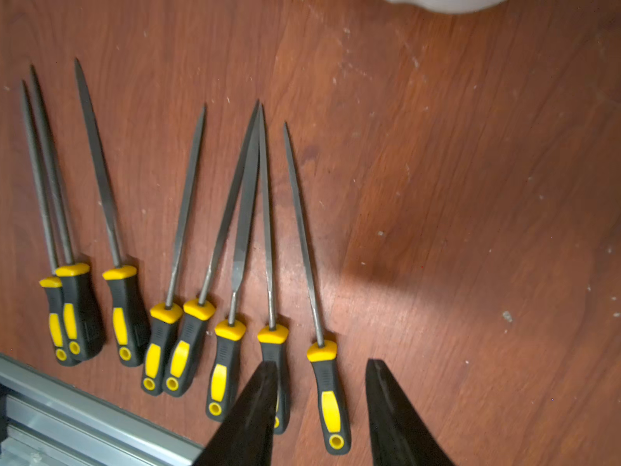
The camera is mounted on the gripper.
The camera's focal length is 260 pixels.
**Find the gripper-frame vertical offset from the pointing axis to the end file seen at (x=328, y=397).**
Down by 0.057 m

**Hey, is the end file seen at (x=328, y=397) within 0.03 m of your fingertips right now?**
Nope

